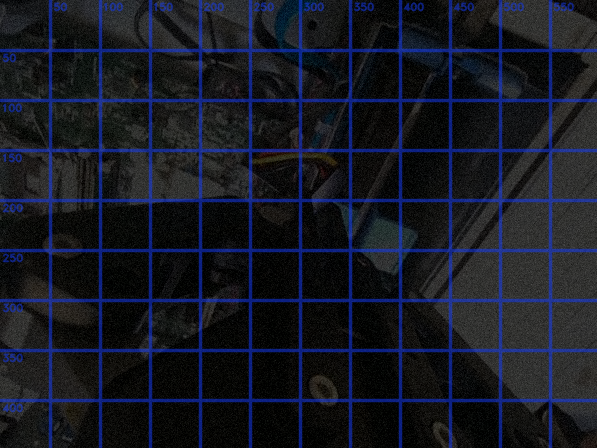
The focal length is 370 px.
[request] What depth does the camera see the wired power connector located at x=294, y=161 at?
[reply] The wired power connector located at x=294, y=161 has a depth from the camera of 6.0 inches.
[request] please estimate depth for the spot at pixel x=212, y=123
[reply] The spot at pixel x=212, y=123 has a depth from the camera of 11.8 inches.
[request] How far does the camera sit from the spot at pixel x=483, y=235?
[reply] The z-distance from the camera to the spot at pixel x=483, y=235 is 6.2 inches.
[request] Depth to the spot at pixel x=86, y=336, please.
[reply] The scene depth at the spot at pixel x=86, y=336 is 2.5 inches.
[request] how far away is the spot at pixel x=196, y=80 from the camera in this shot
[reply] Relative to the camera, the spot at pixel x=196, y=80 sits at a depth of 11.5 inches.
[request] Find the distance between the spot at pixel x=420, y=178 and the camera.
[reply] The spot at pixel x=420, y=178 is at a depth of 9.9 inches.
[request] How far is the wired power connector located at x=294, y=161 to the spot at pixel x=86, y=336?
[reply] In the real scene, the wired power connector located at x=294, y=161 and the spot at pixel x=86, y=336 are separated by 4.2 inches, point to point.
